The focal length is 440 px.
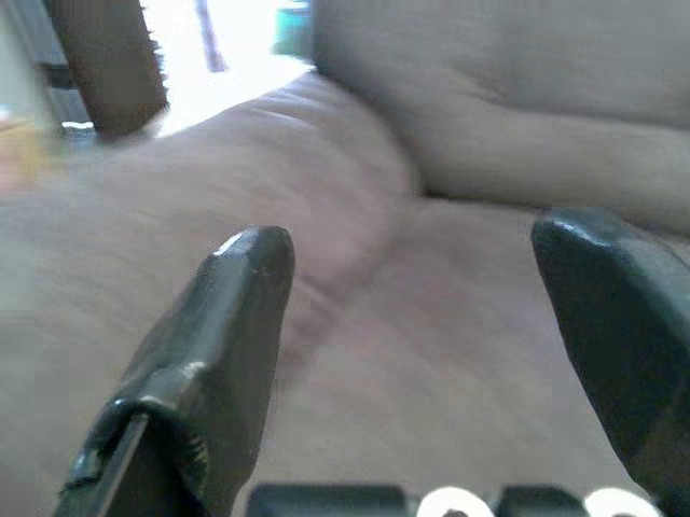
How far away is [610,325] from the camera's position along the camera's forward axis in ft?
0.235

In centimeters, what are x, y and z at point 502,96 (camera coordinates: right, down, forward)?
(19.2, -18.5, 53.0)

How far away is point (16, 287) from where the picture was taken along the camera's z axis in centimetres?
26.3

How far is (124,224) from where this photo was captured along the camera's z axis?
0.315 meters

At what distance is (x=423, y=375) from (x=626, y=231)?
28.2 cm

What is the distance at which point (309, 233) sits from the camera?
1.340 ft

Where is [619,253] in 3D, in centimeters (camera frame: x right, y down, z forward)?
(4.4, 0.1, 7.0)

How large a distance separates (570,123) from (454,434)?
0.400 meters

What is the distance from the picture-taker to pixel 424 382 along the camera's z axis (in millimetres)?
332

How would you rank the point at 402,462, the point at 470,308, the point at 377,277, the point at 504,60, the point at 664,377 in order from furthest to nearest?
the point at 504,60
the point at 377,277
the point at 470,308
the point at 402,462
the point at 664,377

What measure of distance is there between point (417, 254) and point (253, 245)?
40.4 centimetres

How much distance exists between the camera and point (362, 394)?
0.331m

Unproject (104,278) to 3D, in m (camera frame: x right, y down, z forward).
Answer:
(-0.157, 0.020, 0.282)

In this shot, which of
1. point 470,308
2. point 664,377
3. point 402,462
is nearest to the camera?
point 664,377

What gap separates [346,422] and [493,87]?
16.80 inches

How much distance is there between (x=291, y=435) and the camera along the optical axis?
1.028 ft

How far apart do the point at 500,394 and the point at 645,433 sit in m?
0.273

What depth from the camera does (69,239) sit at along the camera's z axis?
0.967 feet

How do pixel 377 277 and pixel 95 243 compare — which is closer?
pixel 95 243

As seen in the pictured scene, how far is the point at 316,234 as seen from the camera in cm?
41.5

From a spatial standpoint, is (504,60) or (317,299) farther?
(504,60)

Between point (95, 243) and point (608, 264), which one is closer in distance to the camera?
point (608, 264)

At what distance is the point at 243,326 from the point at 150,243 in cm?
27.6
